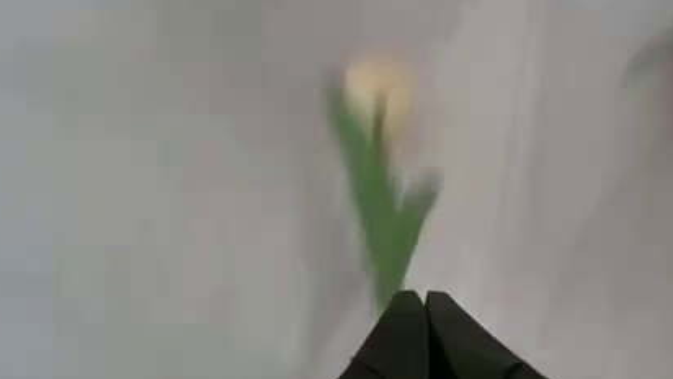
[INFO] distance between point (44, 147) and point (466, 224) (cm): 20.8
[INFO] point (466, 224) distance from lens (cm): 25.6
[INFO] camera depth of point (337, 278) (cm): 24.2
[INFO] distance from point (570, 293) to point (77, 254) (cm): 22.9
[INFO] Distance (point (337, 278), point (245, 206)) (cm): 5.6
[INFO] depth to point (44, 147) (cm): 26.7
